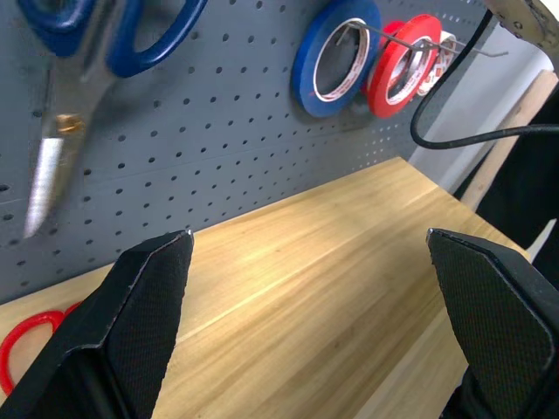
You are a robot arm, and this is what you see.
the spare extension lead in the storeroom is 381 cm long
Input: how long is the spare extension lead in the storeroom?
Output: 381 cm
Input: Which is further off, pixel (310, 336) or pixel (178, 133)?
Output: Pixel (310, 336)
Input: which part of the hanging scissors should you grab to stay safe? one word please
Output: handles
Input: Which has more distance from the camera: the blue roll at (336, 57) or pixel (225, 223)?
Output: Pixel (225, 223)
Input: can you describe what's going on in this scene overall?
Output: it's a light wooden work surface seen between two dark gripper fingers, with a grey perforated panel behind it. scissors and rolls of tape hang on the panel, and a black cable loops down at the upper right. a red loop-shaped handle pokes out at the lower left.
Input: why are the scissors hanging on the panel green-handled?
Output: they aren't, the handles on the hanging scissors are blue.
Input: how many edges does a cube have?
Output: twelve edges
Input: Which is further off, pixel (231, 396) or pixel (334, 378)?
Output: Pixel (334, 378)
